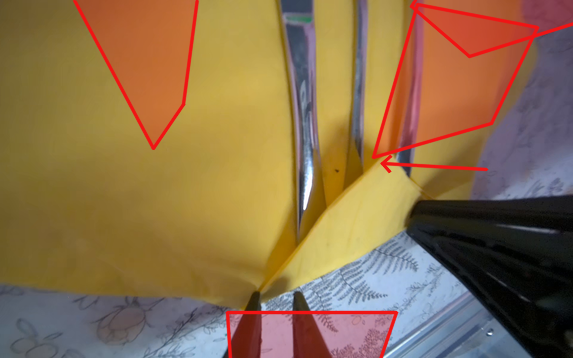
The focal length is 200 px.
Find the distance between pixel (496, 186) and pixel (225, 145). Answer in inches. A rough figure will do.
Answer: roughly 8 inches
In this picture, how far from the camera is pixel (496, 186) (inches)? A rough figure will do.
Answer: roughly 6 inches
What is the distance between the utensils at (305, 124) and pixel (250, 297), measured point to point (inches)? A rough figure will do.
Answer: roughly 3 inches
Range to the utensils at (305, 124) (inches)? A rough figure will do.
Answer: roughly 3 inches
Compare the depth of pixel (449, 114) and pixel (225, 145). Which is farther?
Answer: pixel (449, 114)
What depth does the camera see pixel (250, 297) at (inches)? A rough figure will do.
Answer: roughly 4 inches
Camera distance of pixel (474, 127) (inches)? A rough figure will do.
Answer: roughly 4 inches
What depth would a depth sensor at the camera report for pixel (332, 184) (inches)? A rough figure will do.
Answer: roughly 4 inches
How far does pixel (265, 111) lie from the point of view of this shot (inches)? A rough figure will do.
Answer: roughly 3 inches
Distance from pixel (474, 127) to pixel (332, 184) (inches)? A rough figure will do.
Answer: roughly 4 inches
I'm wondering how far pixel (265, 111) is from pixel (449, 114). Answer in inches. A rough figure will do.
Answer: roughly 4 inches
